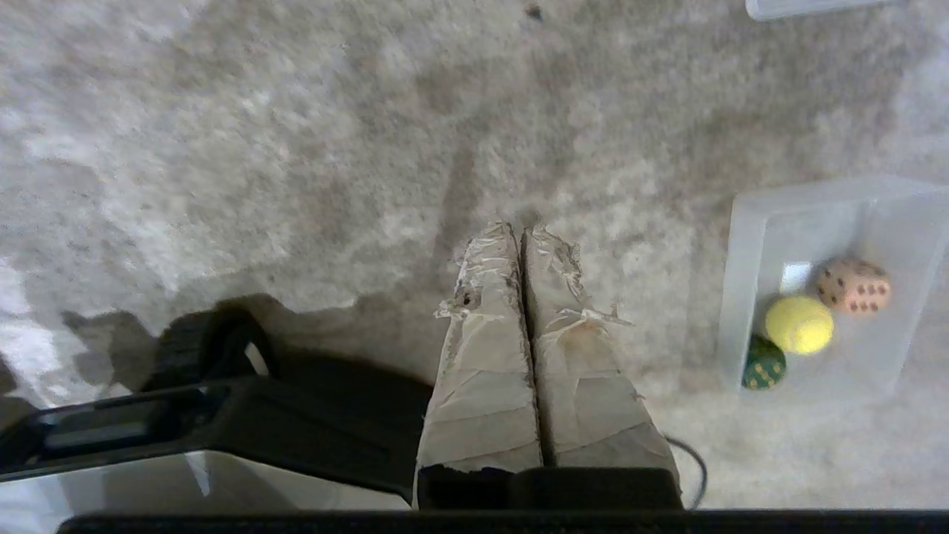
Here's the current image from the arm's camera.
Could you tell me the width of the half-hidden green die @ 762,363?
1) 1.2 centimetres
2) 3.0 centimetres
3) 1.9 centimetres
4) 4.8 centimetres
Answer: 4)
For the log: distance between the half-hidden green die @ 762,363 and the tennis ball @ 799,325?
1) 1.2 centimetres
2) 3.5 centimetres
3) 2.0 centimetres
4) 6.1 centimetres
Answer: 4)
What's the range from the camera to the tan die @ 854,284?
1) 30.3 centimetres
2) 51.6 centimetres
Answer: 2)
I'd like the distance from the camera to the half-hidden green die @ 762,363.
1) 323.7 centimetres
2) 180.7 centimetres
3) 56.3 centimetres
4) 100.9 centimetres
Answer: 3)
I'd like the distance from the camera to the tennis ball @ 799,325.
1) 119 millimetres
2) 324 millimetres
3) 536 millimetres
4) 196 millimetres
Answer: 3)
